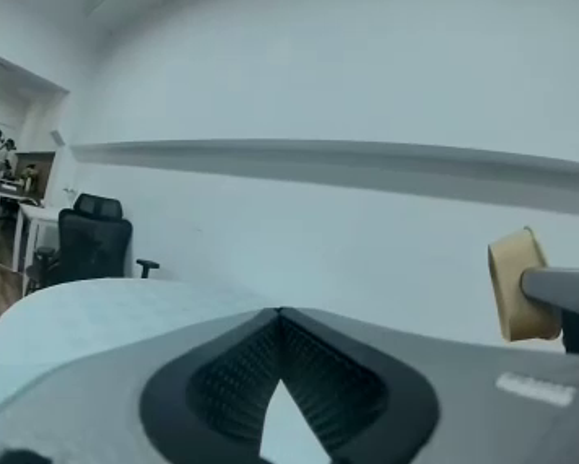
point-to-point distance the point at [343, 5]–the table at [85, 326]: 1.67 meters
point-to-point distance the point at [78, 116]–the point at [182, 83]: 1.82 meters
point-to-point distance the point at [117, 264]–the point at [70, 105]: 2.18 meters
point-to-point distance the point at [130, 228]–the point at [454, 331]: 1.94 meters
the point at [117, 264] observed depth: 1.44 meters
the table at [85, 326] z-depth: 0.49 meters
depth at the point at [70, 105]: 1.94 meters
